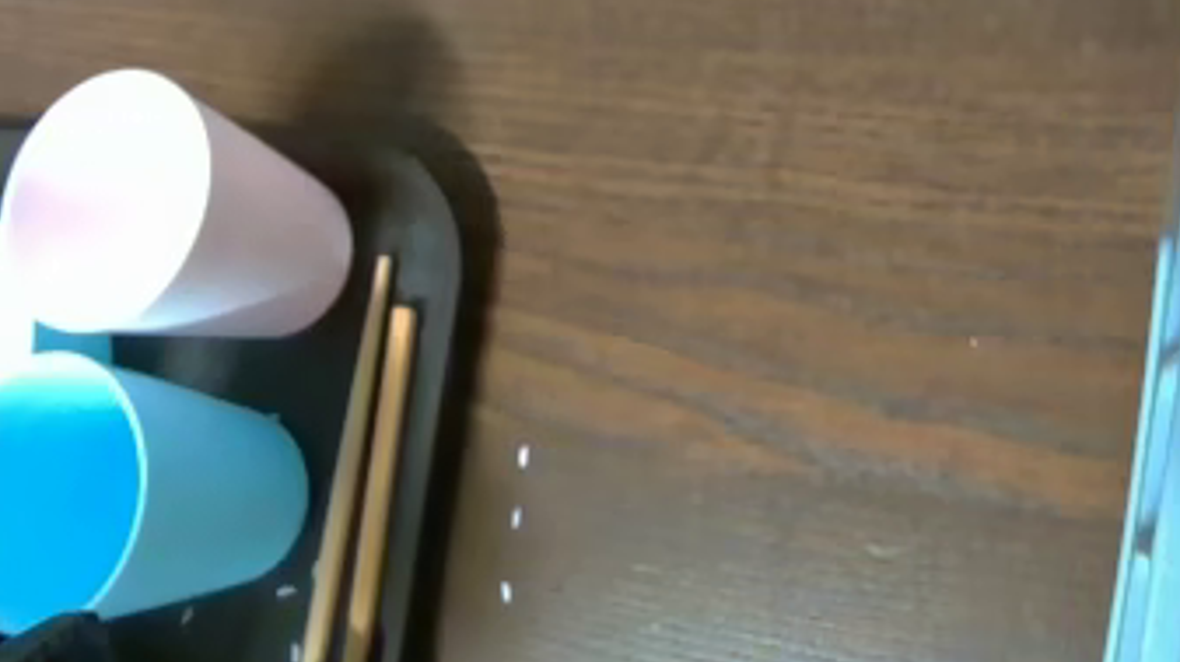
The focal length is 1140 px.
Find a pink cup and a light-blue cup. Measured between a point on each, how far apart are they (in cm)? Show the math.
Pink cup: pixel (176, 229), depth ≈ 31.8 cm
Light-blue cup: pixel (169, 457), depth ≈ 30.9 cm
Offset in the image plane ≈ 6.3 cm
Depth offset = 31.8 - 30.9 = 0.9 cm
Distance = √(offset in the image plane² + depth offset²) = √(6.3² + 0.9²) = 6.4 cm
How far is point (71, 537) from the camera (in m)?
0.342
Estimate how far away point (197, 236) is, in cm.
31.2
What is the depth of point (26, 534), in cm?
33.4
